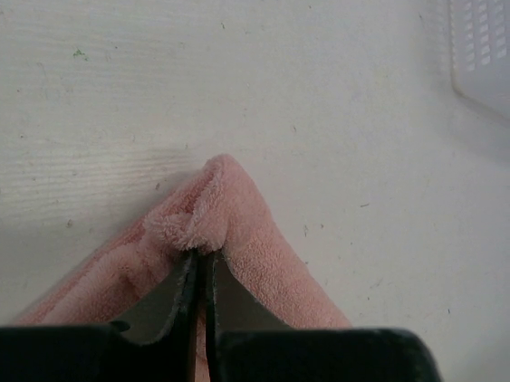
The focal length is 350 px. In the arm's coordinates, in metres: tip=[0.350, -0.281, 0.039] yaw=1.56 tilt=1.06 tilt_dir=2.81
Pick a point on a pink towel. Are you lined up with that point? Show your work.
Pink towel: pixel (216, 210)
Going straight down, the gripper lands at: (176, 252)
Error right in the picture ≈ -0.001 m
Error up in the picture ≈ 0.018 m
Picture right, in the arm's axes = (cos(yaw), sin(yaw)) = (cos(1.56), sin(1.56)) = (0.011, 1.000)
Picture up, in the arm's axes = (-sin(yaw), cos(yaw)) = (-1.000, 0.011)
Move = error right × picture right + error up × picture up = -0.001 × (0.011, 1.000) + 0.018 × (-1.000, 0.011) = (-0.018, -0.001) m
New position = tip + move = (0.350, -0.281) + (-0.018, -0.001) = (0.332, -0.282) m
Length of the move = √((-0.018)² + (-0.001)²) = 0.018 m
Lined up (within 0.02 m)? 0.018 < 0.02, so yes
